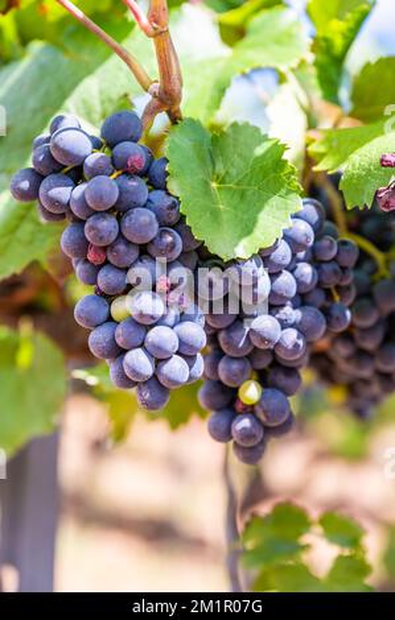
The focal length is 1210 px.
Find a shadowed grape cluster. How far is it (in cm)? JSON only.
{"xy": [276, 331], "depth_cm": 49.1}
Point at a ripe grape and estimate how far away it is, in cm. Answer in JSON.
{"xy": [70, 147], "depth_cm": 45.2}
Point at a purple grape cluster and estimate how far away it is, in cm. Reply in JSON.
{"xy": [122, 251], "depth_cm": 45.3}
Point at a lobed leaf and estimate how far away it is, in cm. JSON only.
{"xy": [231, 186], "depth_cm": 48.3}
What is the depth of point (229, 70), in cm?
54.3
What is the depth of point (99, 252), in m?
0.457
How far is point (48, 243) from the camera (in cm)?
55.0
